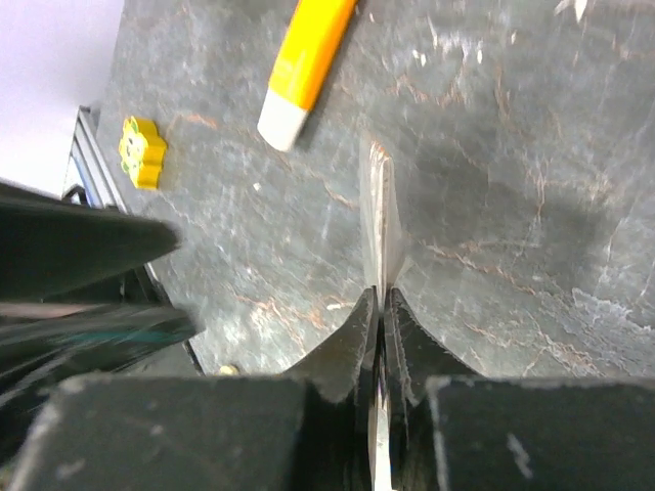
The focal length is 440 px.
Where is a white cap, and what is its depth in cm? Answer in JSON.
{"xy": [281, 117], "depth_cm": 25.5}
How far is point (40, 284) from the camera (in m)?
0.175
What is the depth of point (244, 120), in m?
0.319
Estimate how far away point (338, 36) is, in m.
0.241
